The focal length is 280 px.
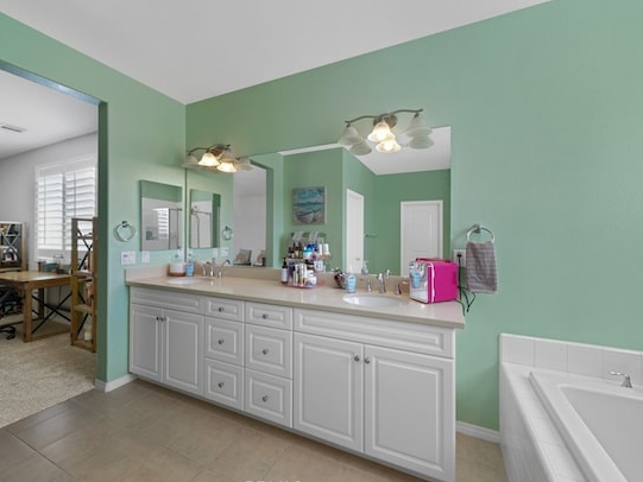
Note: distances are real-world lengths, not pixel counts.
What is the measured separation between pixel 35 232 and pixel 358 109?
514cm

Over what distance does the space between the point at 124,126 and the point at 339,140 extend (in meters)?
1.82

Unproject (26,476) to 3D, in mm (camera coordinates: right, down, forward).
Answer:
(-1484, 1194, 1432)

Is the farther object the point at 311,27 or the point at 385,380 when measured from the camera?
the point at 311,27

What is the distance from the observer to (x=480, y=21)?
1.67 m

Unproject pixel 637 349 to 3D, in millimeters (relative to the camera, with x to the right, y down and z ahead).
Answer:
(1624, 560, 1344)

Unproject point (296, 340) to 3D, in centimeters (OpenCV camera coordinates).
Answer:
(-14, 58, 160)

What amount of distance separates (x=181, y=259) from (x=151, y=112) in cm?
138

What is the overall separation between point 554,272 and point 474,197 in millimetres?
598

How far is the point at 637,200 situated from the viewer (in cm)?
134

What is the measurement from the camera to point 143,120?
2499mm

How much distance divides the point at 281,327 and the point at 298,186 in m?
1.15

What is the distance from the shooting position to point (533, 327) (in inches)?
60.4

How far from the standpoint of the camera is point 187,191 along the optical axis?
288cm

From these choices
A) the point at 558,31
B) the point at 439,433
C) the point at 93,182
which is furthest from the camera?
the point at 93,182

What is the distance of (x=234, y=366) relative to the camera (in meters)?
1.81

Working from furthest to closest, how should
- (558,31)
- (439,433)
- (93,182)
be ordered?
(93,182) > (558,31) > (439,433)

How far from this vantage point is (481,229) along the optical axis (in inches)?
65.1

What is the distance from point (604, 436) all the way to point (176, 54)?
3324 mm

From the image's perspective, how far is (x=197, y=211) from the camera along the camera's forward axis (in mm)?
2871

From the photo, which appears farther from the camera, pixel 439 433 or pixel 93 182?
pixel 93 182

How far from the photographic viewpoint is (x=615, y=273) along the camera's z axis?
1381mm

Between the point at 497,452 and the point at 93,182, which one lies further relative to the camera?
the point at 93,182
